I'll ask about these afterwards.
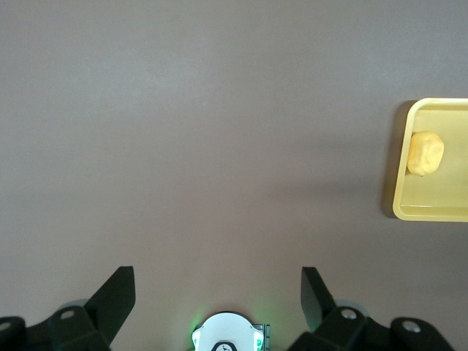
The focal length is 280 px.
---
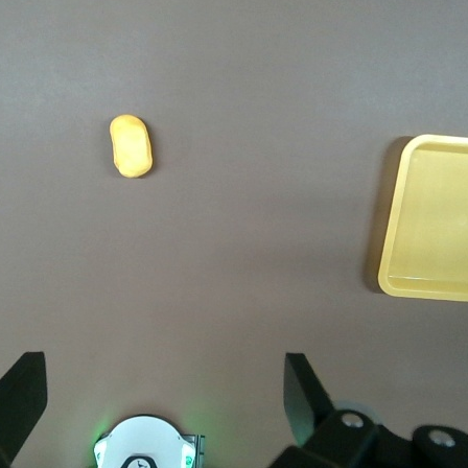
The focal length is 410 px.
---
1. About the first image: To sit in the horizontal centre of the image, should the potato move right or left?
left
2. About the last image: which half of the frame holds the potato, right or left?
left
